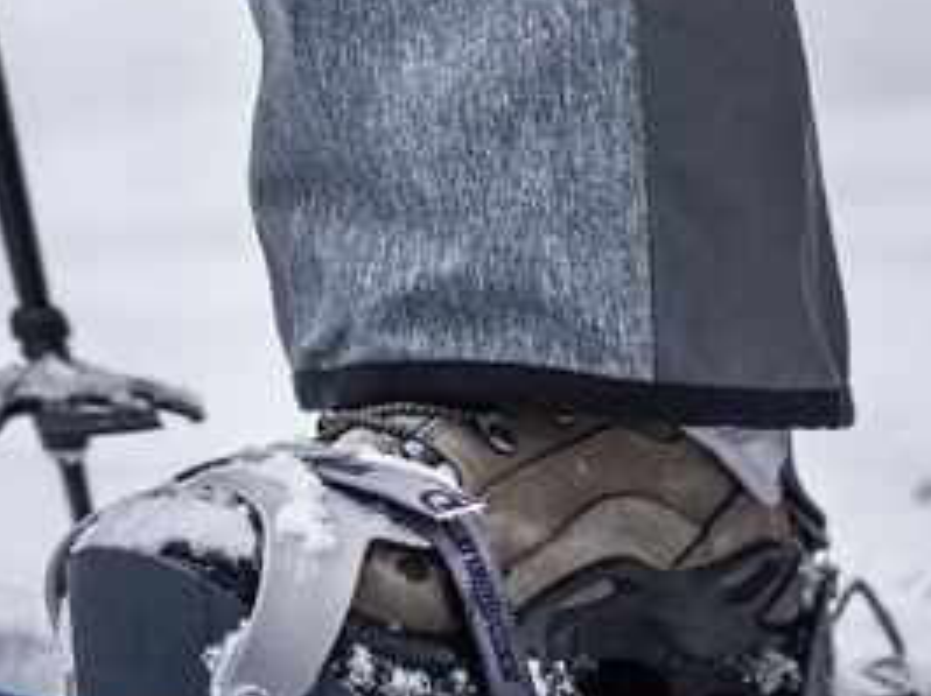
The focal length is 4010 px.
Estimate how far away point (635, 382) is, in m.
1.439
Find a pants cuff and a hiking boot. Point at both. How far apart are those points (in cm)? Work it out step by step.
Pants cuff: at (568, 393), depth: about 143.7 cm
Hiking boot: at (439, 540), depth: about 138.9 cm
Gap across the image: about 6.6 cm
Depth gap = 143.7 - 138.9 = 4.8 cm
Distance = sqrt(gap across the image^2 + depth gap^2) = sqrt(6.6^2 + 4.8^2) = 8.2 cm
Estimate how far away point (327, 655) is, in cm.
137.1
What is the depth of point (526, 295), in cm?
143.0
